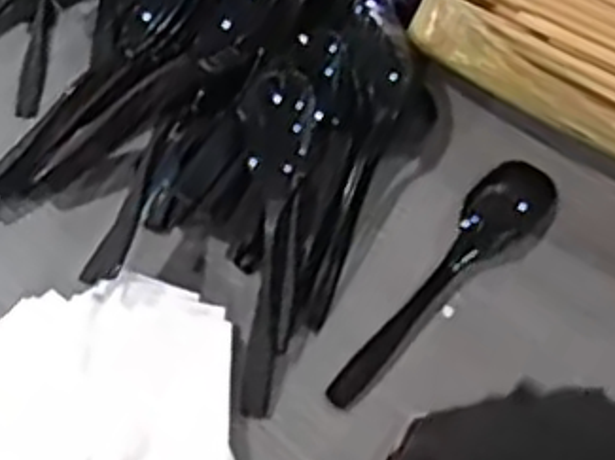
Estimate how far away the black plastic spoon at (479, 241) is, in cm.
50.8
